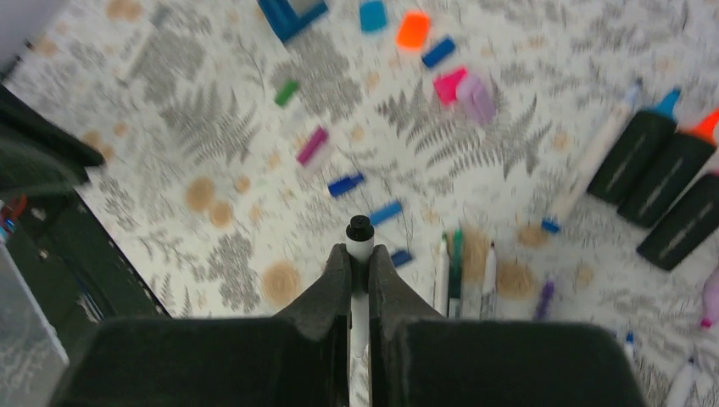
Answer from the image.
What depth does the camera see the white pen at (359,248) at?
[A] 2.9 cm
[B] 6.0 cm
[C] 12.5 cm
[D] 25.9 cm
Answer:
C
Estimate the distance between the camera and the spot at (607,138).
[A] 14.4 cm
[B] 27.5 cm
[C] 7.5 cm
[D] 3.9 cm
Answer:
B
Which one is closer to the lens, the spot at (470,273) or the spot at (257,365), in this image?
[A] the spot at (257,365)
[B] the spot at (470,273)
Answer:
A
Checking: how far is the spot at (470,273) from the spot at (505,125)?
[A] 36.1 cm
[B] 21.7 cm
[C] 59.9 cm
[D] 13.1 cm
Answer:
D
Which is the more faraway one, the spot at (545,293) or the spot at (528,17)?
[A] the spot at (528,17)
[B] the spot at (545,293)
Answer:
A
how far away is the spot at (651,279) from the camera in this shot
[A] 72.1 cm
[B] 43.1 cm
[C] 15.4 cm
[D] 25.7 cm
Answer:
D
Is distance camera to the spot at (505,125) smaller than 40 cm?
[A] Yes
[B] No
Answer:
A
